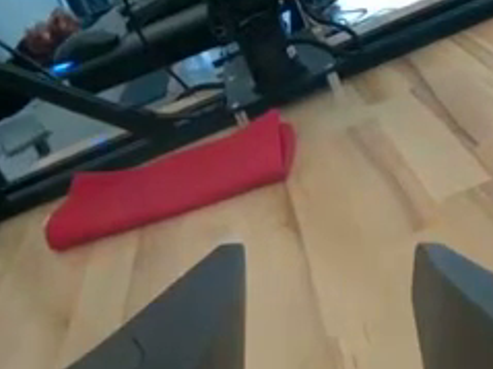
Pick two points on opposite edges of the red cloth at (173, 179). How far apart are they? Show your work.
True size ≈ 24.9 cm
Edge pixels: (48, 221), (294, 140)
Size in pixels = √((294 - 48)² + (221 - 140)²) = 259 px
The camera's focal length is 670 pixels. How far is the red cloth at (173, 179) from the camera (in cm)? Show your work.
Depth = focal length · true size / size in pixels = 670 · 24.9 / 259 = 64.4 cm
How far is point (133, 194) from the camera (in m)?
0.639
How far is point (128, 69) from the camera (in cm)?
110.0
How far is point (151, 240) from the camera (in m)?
0.570
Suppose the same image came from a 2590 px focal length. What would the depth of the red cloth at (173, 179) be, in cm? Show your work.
Depth = focal length · true size / size in pixels = 2590 · 24.9 / 259 = 249.0 cm
